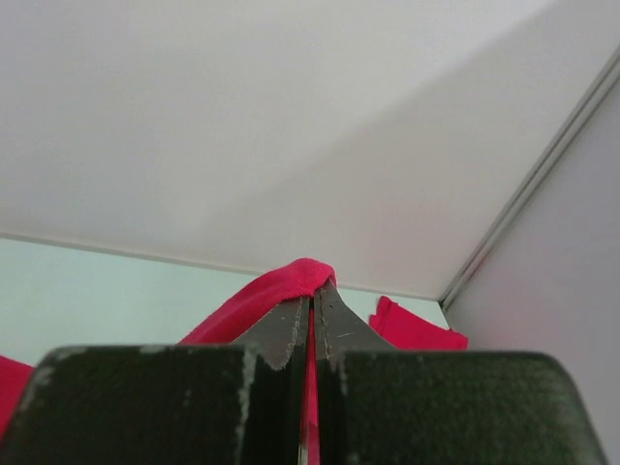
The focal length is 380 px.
**Question:** Tell me the depth offset from the surface at (x=162, y=214) to the surface at (x=450, y=294). Give it in cm. Answer in a sentence.
**Answer:** The range offset of the surface at (x=450, y=294) beyond the surface at (x=162, y=214) is 23.4 cm.

**Question:** Depth of the surface at (x=279, y=152) from the viewer, in cm? Answer in a sentence.
**Answer:** Relative to the camera, the surface at (x=279, y=152) sits at a depth of 74.7 cm.

**Question:** Given the surface at (x=347, y=281) and the surface at (x=574, y=381), return the one closer to the camera. Answer in a sentence.
**Answer:** Depth-wise, of the surface at (x=347, y=281) and the surface at (x=574, y=381), the nearer is the surface at (x=574, y=381).

**Question:** In this picture, how far from the camera is the surface at (x=567, y=129), in cm? Answer in a sentence.
**Answer:** Seen from the camera, the surface at (x=567, y=129) lies at a depth of 76.4 cm.

**Question:** What's the z-distance of the surface at (x=568, y=64) from the camera, in cm? Answer in a sentence.
**Answer:** The camera sees the surface at (x=568, y=64) at a depth of 69.4 cm.

**Question:** The surface at (x=567, y=129) and the surface at (x=574, y=381): distance, in cm? Answer in a sentence.
**Answer:** The surface at (x=567, y=129) and the surface at (x=574, y=381) are 49.0 cm apart.

